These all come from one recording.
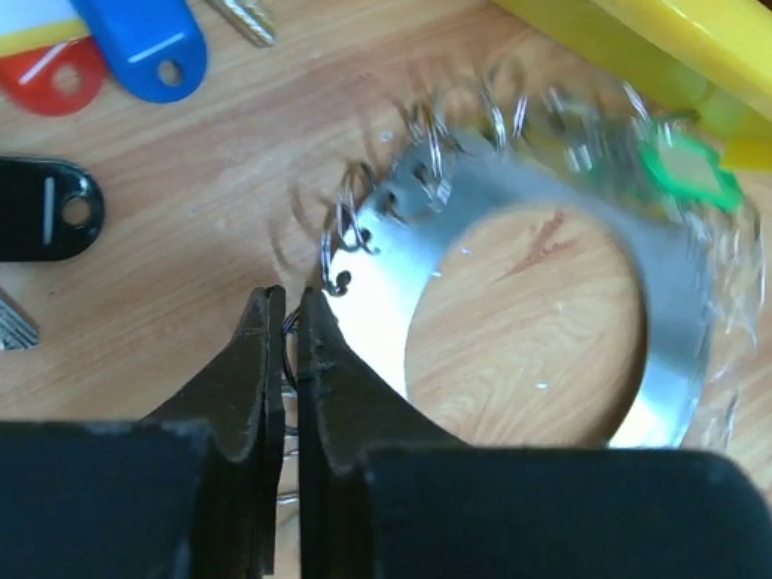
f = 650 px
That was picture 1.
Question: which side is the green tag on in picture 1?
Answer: right

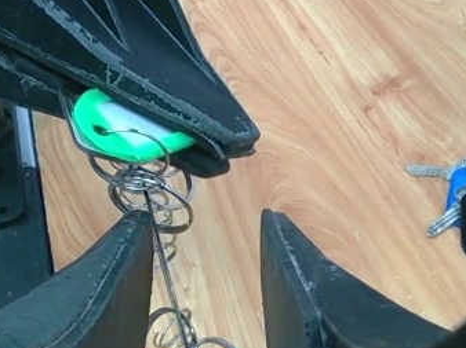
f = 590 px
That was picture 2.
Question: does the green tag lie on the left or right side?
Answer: left

